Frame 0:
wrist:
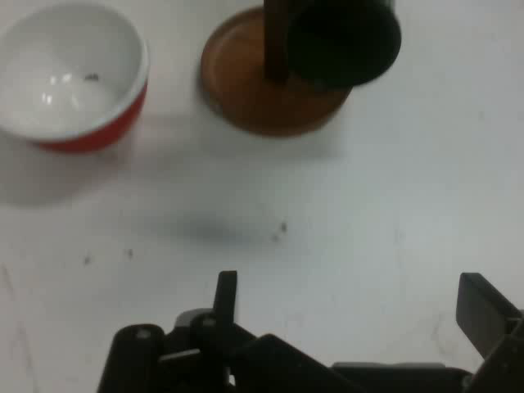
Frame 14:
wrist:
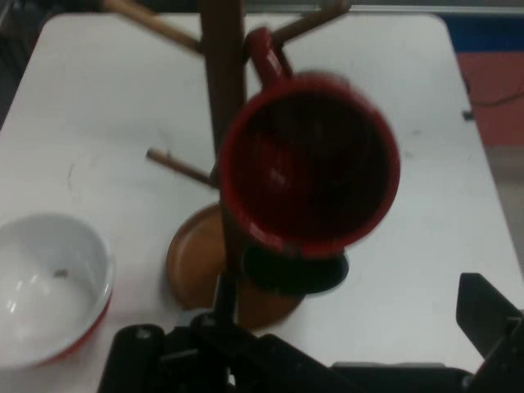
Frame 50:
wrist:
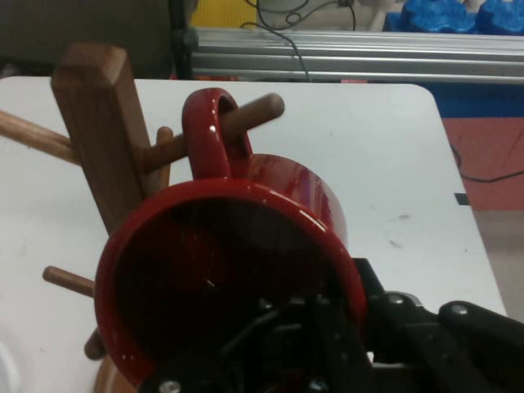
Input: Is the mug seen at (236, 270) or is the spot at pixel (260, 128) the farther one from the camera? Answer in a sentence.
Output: Of the mug seen at (236, 270) and the spot at pixel (260, 128), the one farther from the camera is the spot at pixel (260, 128).
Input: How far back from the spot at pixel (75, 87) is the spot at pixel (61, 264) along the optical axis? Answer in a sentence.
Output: The spot at pixel (61, 264) is more remote from the camera than the spot at pixel (75, 87) by 34 cm.
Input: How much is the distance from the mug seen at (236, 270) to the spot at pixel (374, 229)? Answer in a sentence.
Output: A string stretched from the mug seen at (236, 270) to the spot at pixel (374, 229) would measure 35 cm.
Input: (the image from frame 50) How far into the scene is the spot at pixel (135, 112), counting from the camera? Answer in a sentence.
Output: By my estimate, the spot at pixel (135, 112) is 19 cm from the camera.
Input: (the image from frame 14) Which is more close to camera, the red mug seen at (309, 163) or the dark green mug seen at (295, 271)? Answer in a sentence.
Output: Comparing the red mug seen at (309, 163) and the dark green mug seen at (295, 271), the smaller distance from the camera belongs to the red mug.
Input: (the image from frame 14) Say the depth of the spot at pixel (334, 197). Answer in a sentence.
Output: The spot at pixel (334, 197) is at a depth of 35 cm.
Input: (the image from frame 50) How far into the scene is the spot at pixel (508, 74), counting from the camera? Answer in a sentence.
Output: From the lens, the spot at pixel (508, 74) is about 86 cm away.
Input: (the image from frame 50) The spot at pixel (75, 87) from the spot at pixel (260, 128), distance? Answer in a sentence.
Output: The spot at pixel (75, 87) and the spot at pixel (260, 128) sit about 49 cm from each other.
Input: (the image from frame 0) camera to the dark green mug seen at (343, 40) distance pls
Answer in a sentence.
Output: Looking through the camera, the dark green mug seen at (343, 40) is about 39 cm away.
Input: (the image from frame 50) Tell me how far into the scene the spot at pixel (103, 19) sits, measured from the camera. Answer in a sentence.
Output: From where the picture was taken, the spot at pixel (103, 19) is about 82 cm away.
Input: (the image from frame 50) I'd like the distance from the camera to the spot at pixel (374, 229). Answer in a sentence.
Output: The spot at pixel (374, 229) appears at a camera distance of 54 cm.
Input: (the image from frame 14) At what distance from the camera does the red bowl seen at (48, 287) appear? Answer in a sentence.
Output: The camera sees the red bowl seen at (48, 287) at a depth of 50 cm.
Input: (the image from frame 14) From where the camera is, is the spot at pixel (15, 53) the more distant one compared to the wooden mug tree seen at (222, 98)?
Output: Yes.
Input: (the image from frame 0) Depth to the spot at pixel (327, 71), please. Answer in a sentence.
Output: Along the camera's viewing axis, the spot at pixel (327, 71) is 41 cm out.
